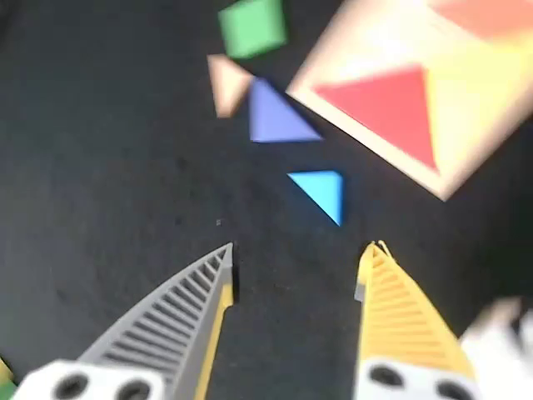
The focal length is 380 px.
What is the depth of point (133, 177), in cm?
34.2
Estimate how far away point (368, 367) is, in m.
0.075
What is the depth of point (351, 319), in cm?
26.9
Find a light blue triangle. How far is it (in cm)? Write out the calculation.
Location: (323, 190)
Opposite edges: (313, 200), (340, 174)
Size in pixels = sqrt((340 - 313)^2 + (200 - 174)^2) = 37 px
True size ≈ 2.7 cm
Depth = focal length * true size / size in pixels = 380 * 2.7 / 37 = 27.7 cm
